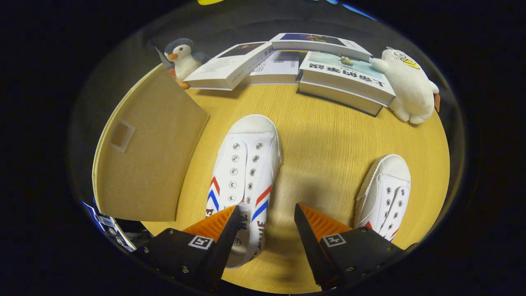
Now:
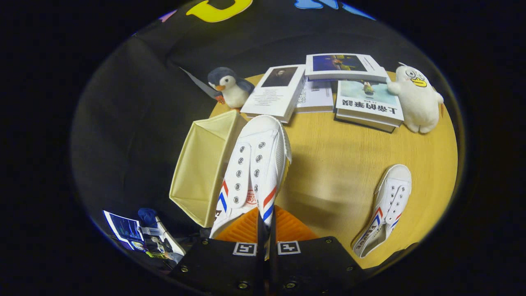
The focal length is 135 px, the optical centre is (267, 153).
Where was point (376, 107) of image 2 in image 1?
[357, 75]
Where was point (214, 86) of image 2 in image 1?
[167, 55]
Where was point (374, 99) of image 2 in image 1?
[353, 69]
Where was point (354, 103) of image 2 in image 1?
[326, 68]
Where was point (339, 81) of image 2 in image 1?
[310, 52]
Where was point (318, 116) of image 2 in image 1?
[275, 88]
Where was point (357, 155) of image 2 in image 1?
[327, 138]
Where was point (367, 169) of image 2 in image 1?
[342, 159]
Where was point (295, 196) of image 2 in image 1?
hidden
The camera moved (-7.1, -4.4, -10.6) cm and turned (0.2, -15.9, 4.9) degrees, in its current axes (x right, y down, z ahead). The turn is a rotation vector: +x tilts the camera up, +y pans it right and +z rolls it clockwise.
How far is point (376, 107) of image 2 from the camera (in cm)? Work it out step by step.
Same point in image 1: (357, 75)
Lens distortion: too large to triangulate
Depth ≈ 21.4 cm
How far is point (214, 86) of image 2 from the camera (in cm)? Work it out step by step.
Same point in image 1: (167, 55)
Lens distortion: too large to triangulate
Depth ≈ 37.5 cm
